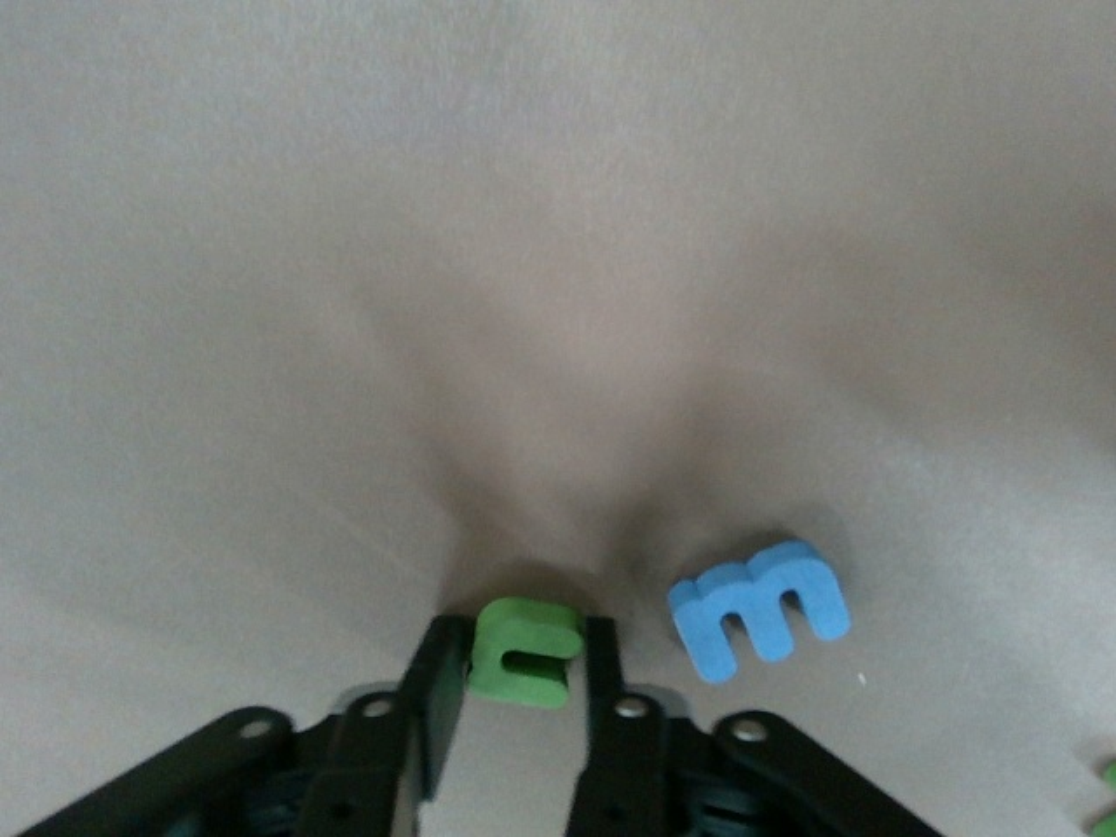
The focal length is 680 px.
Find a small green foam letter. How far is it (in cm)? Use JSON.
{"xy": [525, 663], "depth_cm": 15.3}
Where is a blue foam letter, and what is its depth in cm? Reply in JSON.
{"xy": [759, 607], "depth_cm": 14.5}
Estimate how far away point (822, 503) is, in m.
0.146
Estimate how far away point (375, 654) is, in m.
0.157
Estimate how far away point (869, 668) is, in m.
0.160
